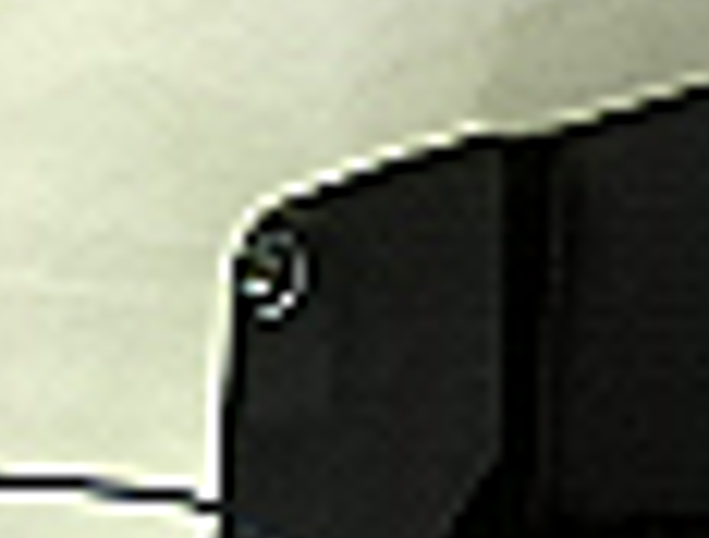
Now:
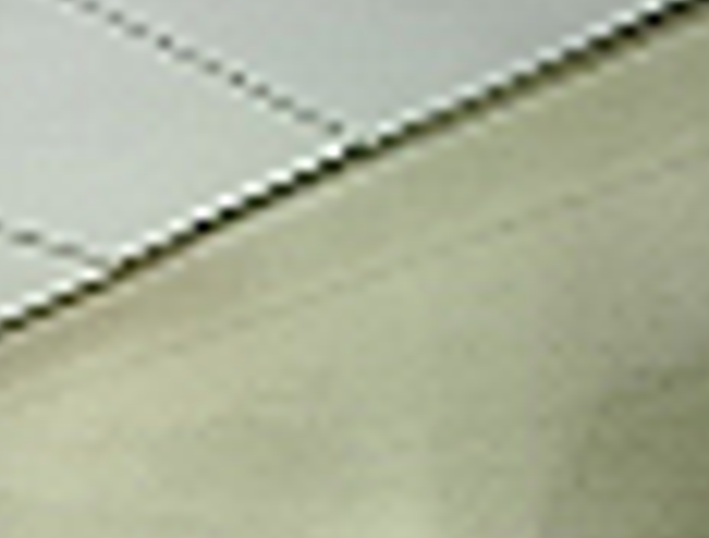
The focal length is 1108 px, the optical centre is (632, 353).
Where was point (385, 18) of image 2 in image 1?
out of view
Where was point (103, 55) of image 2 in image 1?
out of view
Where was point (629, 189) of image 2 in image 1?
out of view
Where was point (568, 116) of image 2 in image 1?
out of view
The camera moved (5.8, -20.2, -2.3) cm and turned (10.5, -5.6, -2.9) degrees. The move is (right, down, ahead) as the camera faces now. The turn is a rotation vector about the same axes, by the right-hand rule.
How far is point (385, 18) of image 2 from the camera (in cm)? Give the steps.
Same point in image 1: out of view, so can't triangulate
Depth by eye ≈ 96.1 cm
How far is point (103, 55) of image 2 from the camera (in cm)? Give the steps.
Same point in image 1: out of view, so can't triangulate
Depth by eye ≈ 100.2 cm
